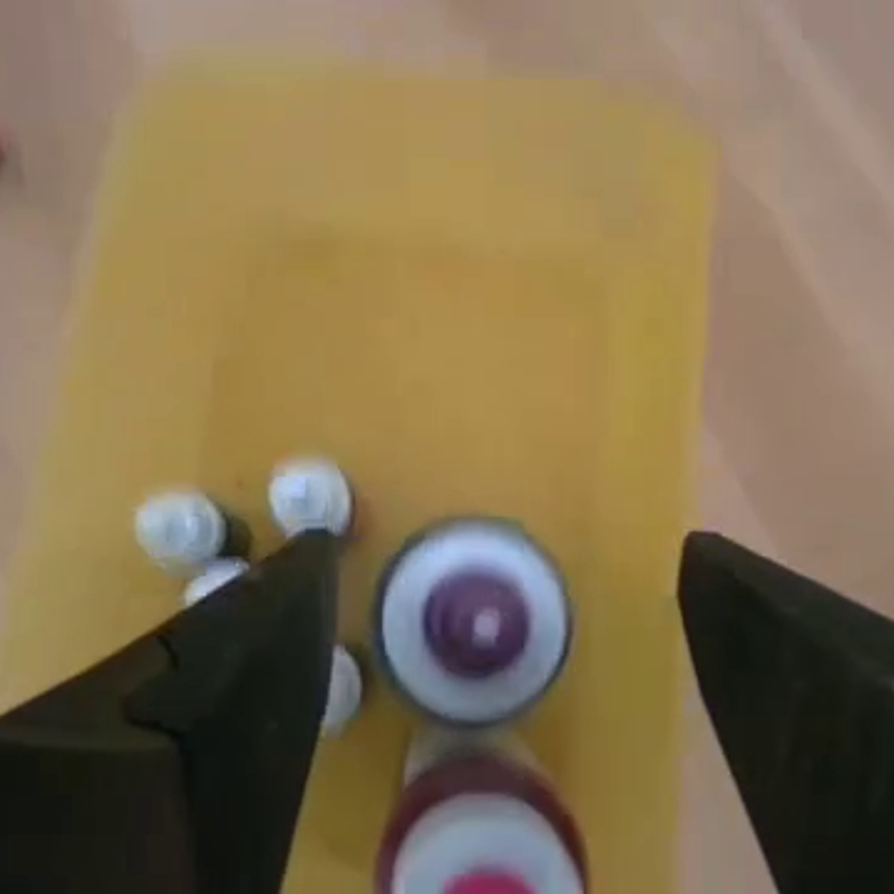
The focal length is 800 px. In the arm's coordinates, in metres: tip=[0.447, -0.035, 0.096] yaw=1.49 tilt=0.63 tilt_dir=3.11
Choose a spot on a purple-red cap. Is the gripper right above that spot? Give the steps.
Purple-red cap: at (475, 619)
Spot straight below the gripper: (521, 590)
Gap right in the picture ≈ -0.007 m
Gap up in the picture ≈ -0.004 m
Picture right, in the arm's axes = (cos(yaw), sin(yaw)) = (cos(1.49), sin(1.49)) = (0.081, 0.997)
Picture up, in the arm's axes = (-sin(yaw), cos(yaw)) = (-0.997, 0.081)
Move = gap right × picture right + gap up × picture up = -0.007 × (0.081, 0.997) + (-0.004) × (-0.997, 0.081) = (0.003, -0.007) m
Target = tip + move = (0.447, -0.035) + (0.003, -0.007) = (0.450, -0.042) m
Distance to move = √(0.003² + (-0.007)²) = 0.008 m
Lined up (within 0.02 m)? 0.008 < 0.02, so yes
